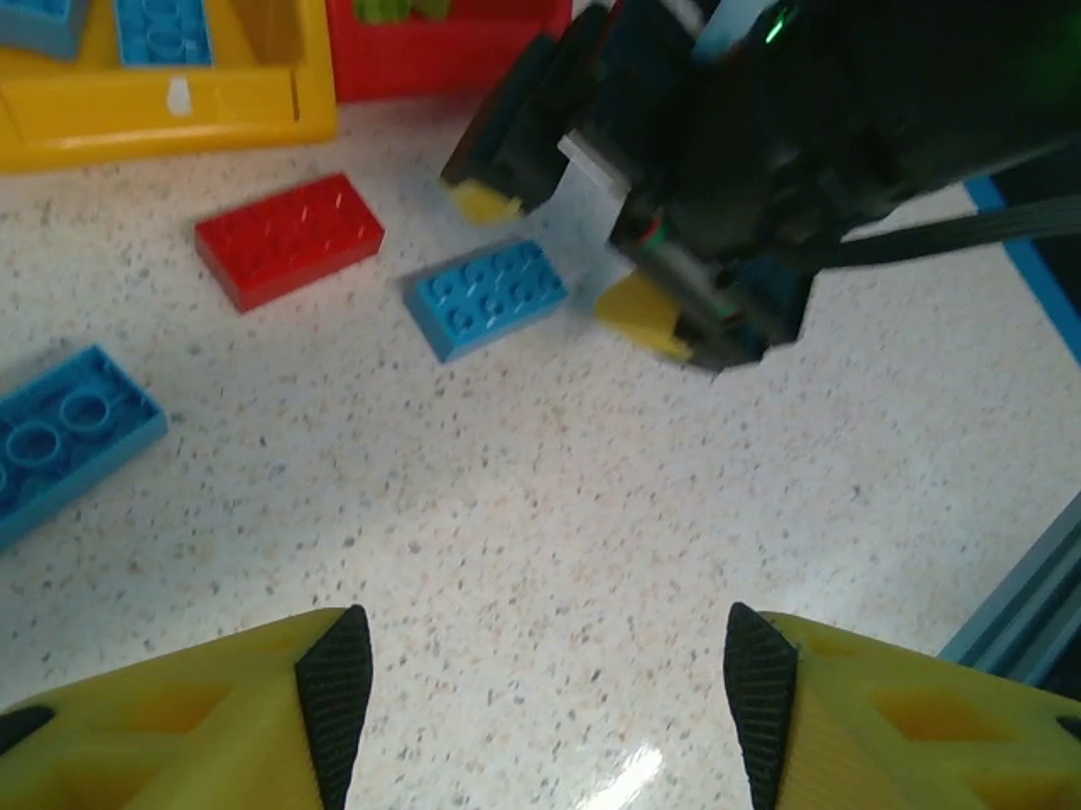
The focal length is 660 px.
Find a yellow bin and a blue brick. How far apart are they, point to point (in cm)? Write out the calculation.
Yellow bin: at (88, 110), depth ≈ 21.5 cm
Blue brick: at (73, 426), depth ≈ 19.7 cm
Difference across the image ≈ 10.4 cm
Depth difference = 21.5 − 19.7 = 1.8 cm
Distance = √(difference across the image² + depth difference²) = √(10.4² + 1.8²) = 10.6 cm
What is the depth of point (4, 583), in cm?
19.6
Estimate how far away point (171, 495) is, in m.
0.222
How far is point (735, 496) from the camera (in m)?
0.320
